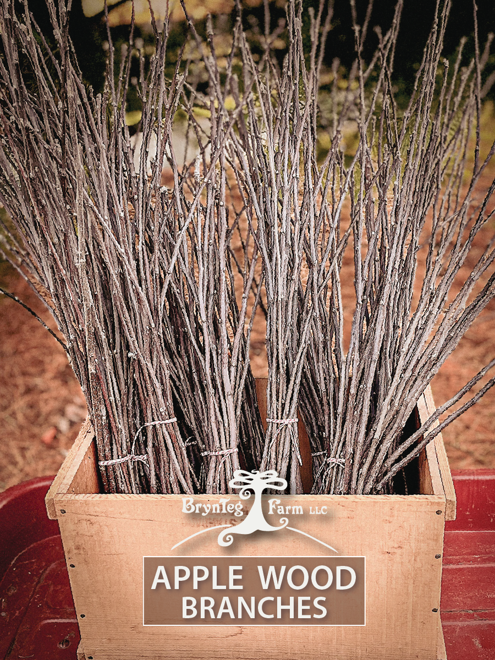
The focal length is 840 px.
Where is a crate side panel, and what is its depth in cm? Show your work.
Location: (72, 468)
Opposite edges: (51, 518), (88, 417)
Apparent span = √((88 − 51)² + (518 − 417)²) = 108 px
Real span ≈ 10.0 cm
Distance = focal length × real span ÷ apparent span = 840 × 10.0 ÷ 108 = 77.8 cm
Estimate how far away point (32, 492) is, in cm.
97.3
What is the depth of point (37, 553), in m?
0.960
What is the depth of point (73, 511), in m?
0.718
